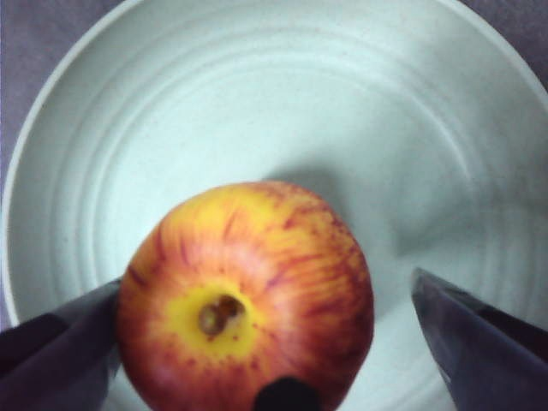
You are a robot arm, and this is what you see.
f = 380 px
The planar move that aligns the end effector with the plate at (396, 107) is two inches right and two inches up.
